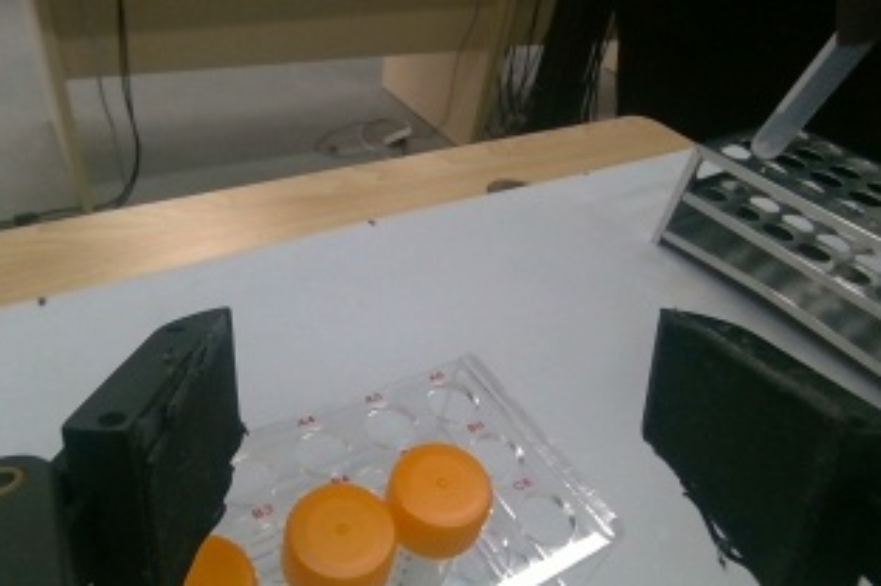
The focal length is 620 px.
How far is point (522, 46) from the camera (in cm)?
176.8
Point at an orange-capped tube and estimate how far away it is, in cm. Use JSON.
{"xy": [440, 488], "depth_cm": 12.1}
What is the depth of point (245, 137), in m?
1.951
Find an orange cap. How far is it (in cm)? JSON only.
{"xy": [341, 533], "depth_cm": 11.1}
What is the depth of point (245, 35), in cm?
140.3
